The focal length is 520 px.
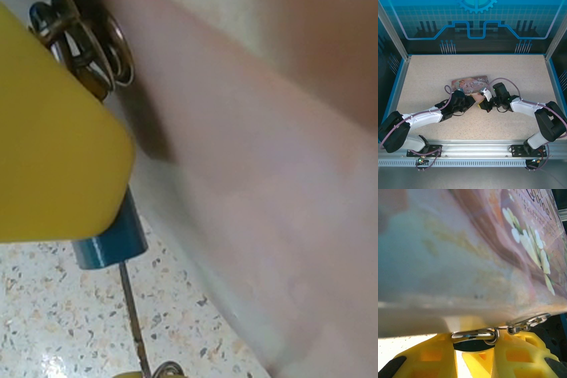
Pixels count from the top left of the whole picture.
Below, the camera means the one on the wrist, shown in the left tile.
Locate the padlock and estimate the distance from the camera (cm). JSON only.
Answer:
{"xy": [108, 243], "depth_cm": 8.1}

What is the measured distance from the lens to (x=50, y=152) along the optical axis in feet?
0.210

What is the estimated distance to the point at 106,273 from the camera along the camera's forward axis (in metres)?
0.201

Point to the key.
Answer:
(136, 325)

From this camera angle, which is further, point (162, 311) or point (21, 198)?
point (162, 311)

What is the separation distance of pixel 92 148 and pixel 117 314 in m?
0.134

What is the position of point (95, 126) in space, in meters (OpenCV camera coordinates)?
(-0.012, -0.008, 0.069)

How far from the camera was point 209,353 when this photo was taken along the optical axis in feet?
0.574

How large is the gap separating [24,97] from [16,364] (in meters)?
0.166

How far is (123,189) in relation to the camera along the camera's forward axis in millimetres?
76

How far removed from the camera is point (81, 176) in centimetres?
6.9

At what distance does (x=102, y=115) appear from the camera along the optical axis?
0.230 feet

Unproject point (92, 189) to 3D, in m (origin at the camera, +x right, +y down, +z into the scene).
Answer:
(-0.013, 0.000, 0.070)

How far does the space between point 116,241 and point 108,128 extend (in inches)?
0.76

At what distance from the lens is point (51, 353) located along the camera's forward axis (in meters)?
0.195

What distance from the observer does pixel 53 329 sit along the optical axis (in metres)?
0.198

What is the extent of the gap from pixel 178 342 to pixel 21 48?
141 mm
